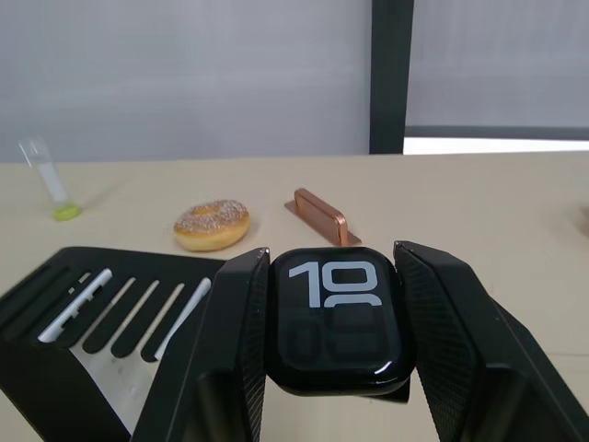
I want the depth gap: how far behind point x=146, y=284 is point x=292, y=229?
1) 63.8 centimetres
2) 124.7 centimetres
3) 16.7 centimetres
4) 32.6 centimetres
4) 32.6 centimetres
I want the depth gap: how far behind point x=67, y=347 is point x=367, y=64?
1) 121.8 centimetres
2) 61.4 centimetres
2) 61.4 centimetres
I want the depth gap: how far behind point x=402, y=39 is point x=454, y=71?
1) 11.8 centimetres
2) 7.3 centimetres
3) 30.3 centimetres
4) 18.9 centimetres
1) 11.8 centimetres
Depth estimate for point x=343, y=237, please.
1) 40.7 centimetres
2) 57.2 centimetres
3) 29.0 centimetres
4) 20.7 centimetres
1) 40.7 centimetres
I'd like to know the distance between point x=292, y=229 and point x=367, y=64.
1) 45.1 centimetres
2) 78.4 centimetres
1) 45.1 centimetres
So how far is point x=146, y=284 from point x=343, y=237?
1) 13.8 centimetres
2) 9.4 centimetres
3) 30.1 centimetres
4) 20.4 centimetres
3) 30.1 centimetres
